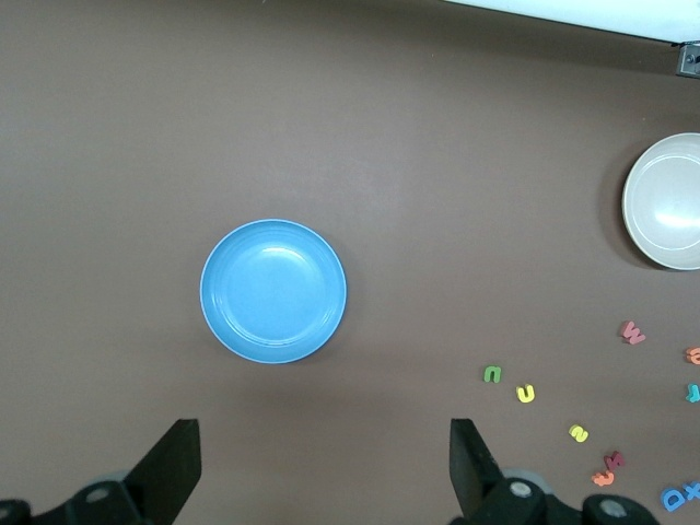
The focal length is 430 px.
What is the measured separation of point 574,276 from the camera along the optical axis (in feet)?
2.049

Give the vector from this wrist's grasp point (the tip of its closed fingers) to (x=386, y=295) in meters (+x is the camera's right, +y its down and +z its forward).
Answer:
(0.058, -0.021, 0.447)

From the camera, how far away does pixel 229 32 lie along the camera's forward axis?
58.1 centimetres

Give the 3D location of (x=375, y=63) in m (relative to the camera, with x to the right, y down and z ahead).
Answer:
(0.032, -0.286, 0.594)

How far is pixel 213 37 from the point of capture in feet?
1.902

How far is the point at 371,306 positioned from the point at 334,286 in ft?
0.208

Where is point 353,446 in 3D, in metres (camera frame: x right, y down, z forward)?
(0.001, 0.262, 0.618)

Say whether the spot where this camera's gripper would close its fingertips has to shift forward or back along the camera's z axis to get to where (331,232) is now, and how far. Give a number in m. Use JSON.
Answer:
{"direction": "forward", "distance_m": 0.438}

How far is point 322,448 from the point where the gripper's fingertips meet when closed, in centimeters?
49.6

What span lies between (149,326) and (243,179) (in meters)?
0.245

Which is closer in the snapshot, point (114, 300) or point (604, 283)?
point (114, 300)

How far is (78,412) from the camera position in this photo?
0.594 meters

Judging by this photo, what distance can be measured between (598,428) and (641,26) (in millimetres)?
577

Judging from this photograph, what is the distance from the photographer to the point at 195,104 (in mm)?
583

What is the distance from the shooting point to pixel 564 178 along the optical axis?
617 mm

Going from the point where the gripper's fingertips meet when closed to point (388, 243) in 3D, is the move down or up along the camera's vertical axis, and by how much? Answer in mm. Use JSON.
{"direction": "up", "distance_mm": 97}

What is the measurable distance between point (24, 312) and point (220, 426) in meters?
0.314

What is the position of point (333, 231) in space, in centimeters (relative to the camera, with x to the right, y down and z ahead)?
(-2.9, -5.1, 60.2)

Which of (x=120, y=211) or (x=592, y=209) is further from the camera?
(x=592, y=209)

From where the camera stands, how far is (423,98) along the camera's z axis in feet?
1.968

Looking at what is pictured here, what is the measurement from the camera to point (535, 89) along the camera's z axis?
60.8 centimetres

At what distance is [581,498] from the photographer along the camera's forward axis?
0.641 m

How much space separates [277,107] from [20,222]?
0.387 m

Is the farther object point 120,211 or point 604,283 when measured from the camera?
point 604,283

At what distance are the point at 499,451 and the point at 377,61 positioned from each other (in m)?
0.595
